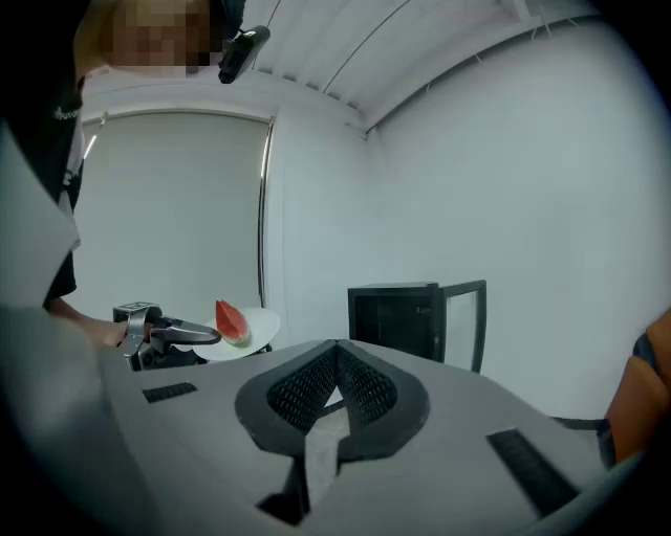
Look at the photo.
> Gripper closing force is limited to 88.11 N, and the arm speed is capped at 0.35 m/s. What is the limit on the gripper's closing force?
88.11 N
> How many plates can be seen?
There is one plate.
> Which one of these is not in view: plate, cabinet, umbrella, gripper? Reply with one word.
Umbrella
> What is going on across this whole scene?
A person at the left holds a gripper device close to a white plate with a red wedge on it. A dark box-like cabinet with its door open stands further right, in a room with pale walls. The jaws of the gripper carrying the camera show at the bottom of the view.
> Any idea how far the plate at (253,326) is from the wedge at (232,324) (cm)?
5.6 cm.
